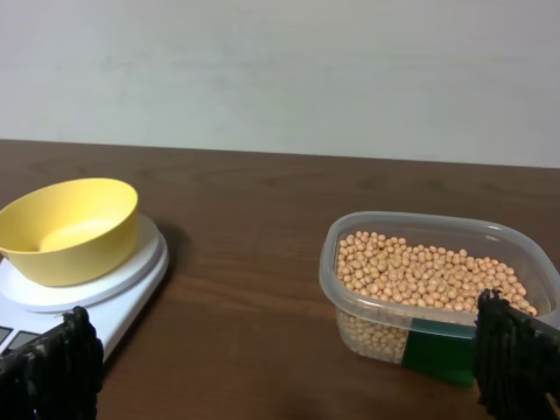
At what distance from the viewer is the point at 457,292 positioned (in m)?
0.269

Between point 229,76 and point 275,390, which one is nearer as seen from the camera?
point 275,390

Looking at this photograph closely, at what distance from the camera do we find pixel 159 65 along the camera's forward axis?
1.933 ft

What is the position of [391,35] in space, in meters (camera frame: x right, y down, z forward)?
(0.148, -0.232, 0.500)

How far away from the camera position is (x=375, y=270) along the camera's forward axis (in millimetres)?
284

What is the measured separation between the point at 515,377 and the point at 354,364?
0.215 meters

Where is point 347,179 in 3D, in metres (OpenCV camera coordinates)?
(0.095, -0.044, 0.540)

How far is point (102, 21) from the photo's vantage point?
572mm

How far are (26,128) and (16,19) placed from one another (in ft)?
0.649

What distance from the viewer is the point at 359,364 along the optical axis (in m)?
0.282

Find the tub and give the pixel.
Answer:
[361, 333]

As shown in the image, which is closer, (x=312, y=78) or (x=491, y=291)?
(x=491, y=291)

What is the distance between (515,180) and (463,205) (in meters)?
0.115

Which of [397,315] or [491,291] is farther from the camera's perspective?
[491,291]

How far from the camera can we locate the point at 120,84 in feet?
2.033

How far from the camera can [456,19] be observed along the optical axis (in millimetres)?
475

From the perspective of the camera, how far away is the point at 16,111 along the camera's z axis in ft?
2.267

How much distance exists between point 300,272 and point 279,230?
7.7 centimetres
